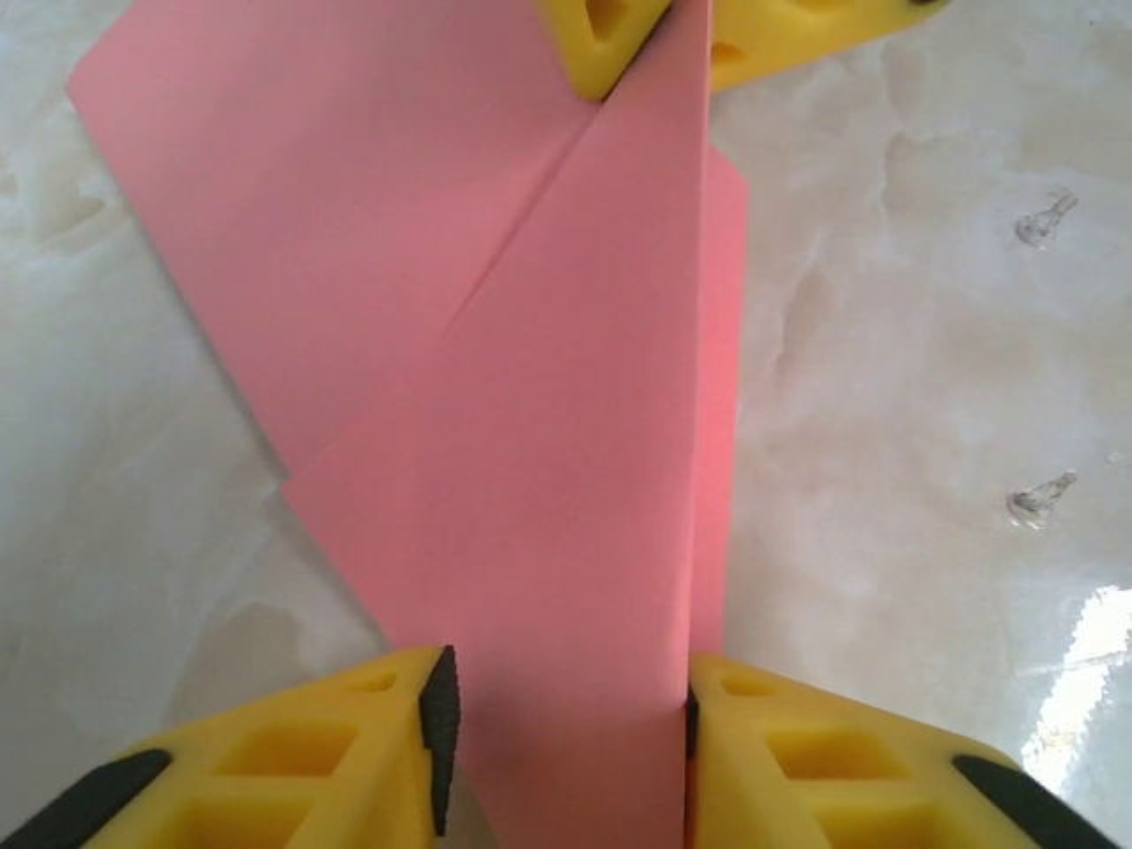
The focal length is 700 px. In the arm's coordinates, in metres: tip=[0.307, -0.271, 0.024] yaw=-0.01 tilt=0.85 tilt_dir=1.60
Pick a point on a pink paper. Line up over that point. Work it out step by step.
Pink paper: at (501, 508)
Going straight down, the gripper lands at: (560, 684)
Error right in the picture: about -0.009 m
Error up in the picture: about 0.026 m
Picture right, in the arm's axes = (cos(yaw), sin(yaw)) = (cos(-0.01), sin(-0.01)) = (1.000, -0.010)
Picture up, in the arm's axes = (-sin(yaw), cos(yaw)) = (0.010, 1.000)
Move = error right * picture right + error up * picture up = -0.009 * (1.000, -0.010) + 0.026 * (0.010, 1.000) = (-0.009, 0.026) m
Target = tip + move = (0.307, -0.271) + (-0.009, 0.026) = (0.298, -0.245) m
Distance to move = sqrt((-0.009)^2 + 0.026^2) = 0.028 m
Lined up already (within 0.02 m)? 0.028 >= 0.02, so no
